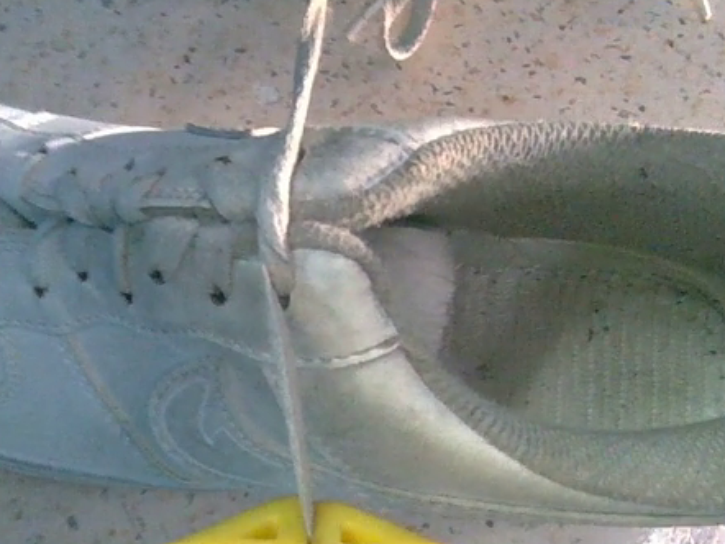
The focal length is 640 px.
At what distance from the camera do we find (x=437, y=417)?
0.097m

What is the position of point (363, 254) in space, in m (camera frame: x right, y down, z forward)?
(0.000, -0.002, 0.096)

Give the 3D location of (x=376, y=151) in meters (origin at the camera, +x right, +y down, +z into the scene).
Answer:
(0.002, -0.019, 0.103)

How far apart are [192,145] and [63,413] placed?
7.5cm

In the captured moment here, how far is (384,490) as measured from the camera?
0.108m

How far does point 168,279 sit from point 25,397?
62mm

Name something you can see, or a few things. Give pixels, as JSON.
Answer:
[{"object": "lace", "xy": [296, 407]}]

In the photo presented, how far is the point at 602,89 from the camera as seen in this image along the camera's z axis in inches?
8.64

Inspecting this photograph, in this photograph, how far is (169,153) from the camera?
0.117 m

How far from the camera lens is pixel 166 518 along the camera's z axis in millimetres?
181

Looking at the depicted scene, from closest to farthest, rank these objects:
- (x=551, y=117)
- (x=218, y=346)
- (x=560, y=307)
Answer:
(x=218, y=346) → (x=560, y=307) → (x=551, y=117)

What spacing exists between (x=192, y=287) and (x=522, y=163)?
0.062m

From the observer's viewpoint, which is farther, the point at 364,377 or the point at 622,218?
the point at 622,218

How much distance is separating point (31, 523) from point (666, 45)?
25.4cm

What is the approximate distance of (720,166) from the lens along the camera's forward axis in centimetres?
11.6

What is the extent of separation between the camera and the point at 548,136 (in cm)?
11.6

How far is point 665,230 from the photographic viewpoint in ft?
0.422

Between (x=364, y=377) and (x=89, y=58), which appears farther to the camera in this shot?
(x=89, y=58)
